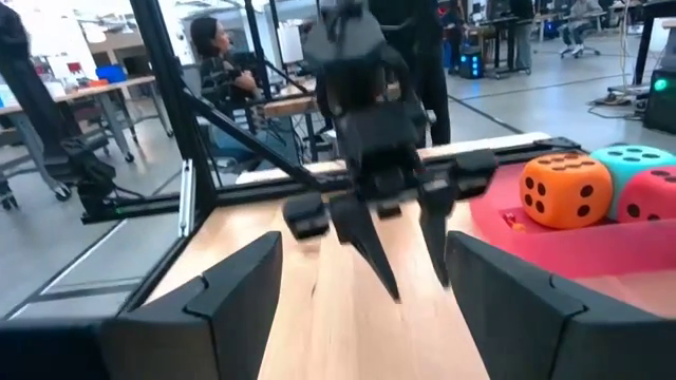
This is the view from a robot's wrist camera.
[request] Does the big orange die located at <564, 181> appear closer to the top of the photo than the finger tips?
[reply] Yes.
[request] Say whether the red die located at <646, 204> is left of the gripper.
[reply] No.
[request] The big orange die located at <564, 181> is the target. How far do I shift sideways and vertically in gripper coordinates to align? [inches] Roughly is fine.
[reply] 11 in right, 3 in down.
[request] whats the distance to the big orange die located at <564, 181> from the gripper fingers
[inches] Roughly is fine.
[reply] Approximately 16 in.
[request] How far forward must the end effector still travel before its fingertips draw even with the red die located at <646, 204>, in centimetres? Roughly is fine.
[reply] Approximately 25 cm.
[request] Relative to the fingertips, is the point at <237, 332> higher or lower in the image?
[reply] Lower.
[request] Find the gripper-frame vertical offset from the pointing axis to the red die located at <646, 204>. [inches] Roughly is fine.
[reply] 4 in down.
